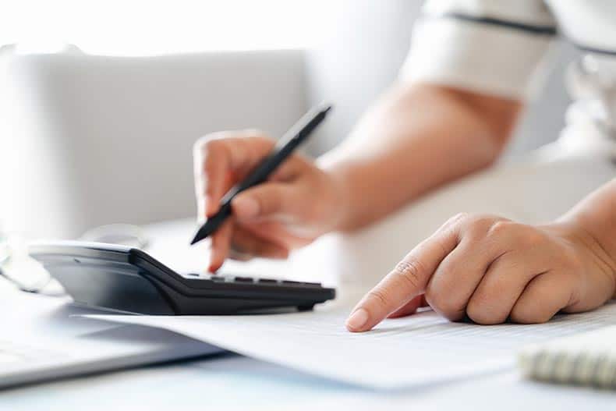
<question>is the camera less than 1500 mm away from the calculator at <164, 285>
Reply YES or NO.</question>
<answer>YES</answer>
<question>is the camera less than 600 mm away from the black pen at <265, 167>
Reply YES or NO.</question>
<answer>NO</answer>
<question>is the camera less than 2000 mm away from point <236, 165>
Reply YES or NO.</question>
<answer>YES</answer>
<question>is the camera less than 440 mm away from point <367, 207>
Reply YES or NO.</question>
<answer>NO</answer>
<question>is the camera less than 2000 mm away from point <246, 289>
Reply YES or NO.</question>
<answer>YES</answer>
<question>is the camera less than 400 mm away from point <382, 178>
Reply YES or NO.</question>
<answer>NO</answer>
